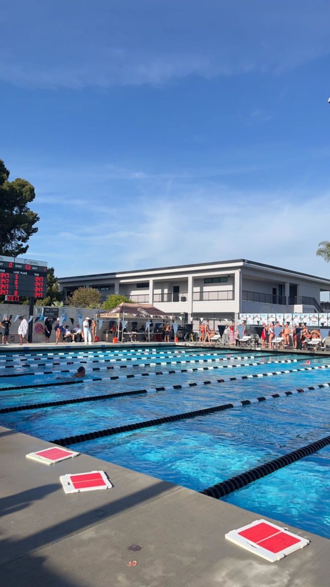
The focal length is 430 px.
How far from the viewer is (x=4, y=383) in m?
11.1

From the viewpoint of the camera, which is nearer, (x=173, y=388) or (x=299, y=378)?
(x=173, y=388)

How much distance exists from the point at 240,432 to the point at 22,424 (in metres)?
3.54

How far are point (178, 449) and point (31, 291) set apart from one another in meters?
17.7

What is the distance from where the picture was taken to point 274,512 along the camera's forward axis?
173 inches

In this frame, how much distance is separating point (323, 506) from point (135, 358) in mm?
14711

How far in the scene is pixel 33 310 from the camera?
79.2 ft

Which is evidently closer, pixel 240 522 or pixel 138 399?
pixel 240 522

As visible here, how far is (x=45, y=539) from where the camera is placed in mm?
2740

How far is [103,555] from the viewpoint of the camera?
2545 mm

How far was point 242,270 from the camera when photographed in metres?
36.5

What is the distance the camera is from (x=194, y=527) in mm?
2920

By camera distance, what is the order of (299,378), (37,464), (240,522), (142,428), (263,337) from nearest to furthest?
(240,522) → (37,464) → (142,428) → (299,378) → (263,337)

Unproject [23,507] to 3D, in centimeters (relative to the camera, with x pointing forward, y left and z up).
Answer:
(320, 104, -158)

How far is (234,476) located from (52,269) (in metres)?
38.8

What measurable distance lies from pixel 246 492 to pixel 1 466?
248cm

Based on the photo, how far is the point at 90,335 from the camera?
24812 millimetres

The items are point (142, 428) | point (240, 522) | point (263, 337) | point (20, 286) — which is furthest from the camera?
point (263, 337)

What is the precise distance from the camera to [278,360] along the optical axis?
18.9 m

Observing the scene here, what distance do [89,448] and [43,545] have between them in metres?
3.28

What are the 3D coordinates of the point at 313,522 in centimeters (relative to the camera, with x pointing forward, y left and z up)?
(420, -144, -221)

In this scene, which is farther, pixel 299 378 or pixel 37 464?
pixel 299 378

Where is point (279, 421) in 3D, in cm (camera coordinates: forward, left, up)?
(782, -206, -230)
